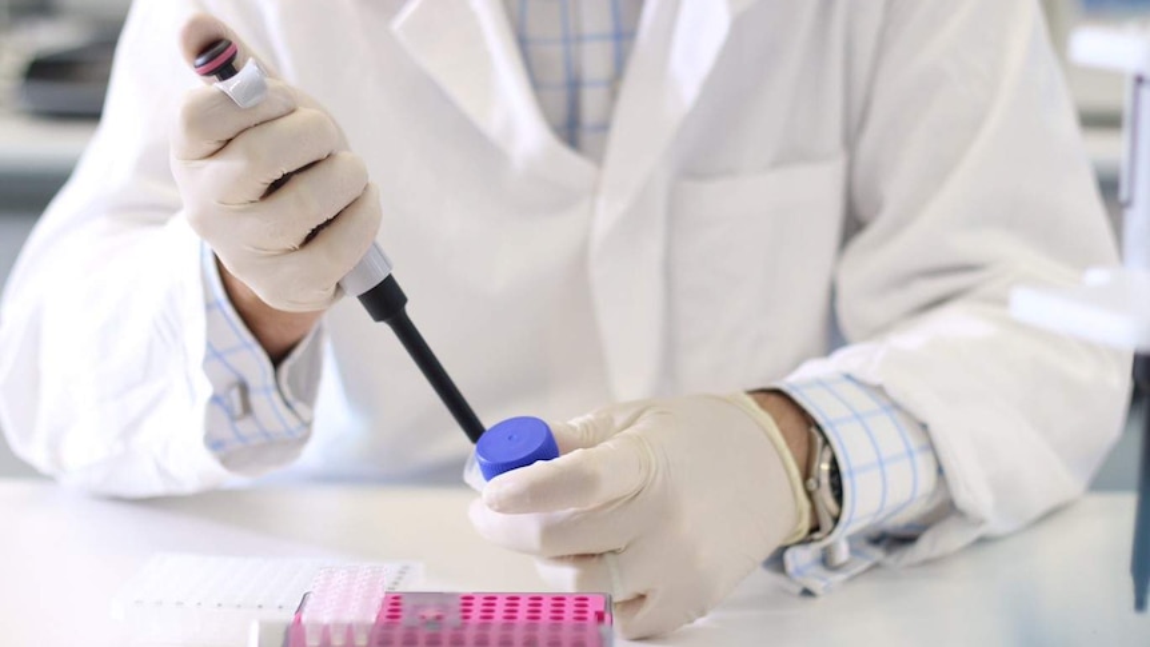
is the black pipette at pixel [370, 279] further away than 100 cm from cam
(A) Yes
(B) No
B
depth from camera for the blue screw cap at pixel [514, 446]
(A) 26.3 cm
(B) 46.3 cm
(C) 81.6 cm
C
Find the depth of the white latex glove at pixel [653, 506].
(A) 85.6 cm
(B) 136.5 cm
A
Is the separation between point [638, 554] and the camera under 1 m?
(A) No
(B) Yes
B
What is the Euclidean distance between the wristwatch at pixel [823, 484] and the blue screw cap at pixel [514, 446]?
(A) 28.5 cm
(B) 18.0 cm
B
